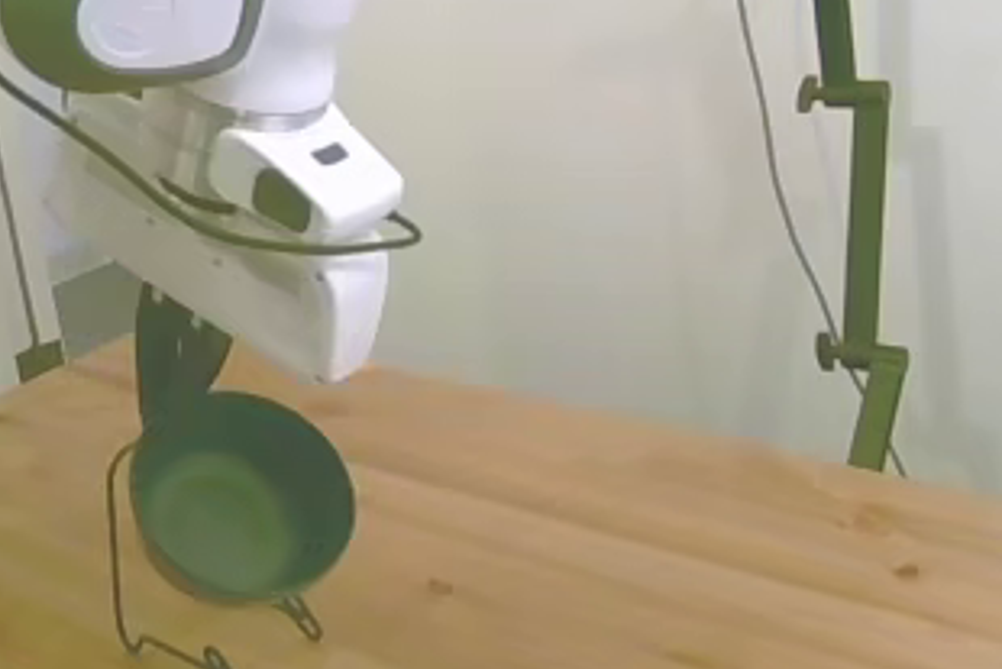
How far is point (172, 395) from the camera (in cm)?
67.1
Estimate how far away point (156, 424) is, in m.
0.684
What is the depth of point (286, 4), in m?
0.541
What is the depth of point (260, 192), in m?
0.571
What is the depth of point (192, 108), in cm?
56.9
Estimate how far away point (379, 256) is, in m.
0.595
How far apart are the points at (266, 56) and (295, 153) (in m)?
0.047
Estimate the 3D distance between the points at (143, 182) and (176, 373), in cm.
10.4
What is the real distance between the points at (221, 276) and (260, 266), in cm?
2.4
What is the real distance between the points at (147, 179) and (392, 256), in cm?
13.0
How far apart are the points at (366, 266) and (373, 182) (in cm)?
3.9
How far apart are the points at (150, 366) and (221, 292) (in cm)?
8.1
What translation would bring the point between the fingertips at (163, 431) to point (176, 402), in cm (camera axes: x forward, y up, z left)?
-2.8, 2.1, -1.1
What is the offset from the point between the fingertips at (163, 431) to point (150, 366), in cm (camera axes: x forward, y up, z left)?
-2.4, 3.9, 0.3
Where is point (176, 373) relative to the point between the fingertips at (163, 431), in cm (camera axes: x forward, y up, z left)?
-3.4, 3.7, -1.2
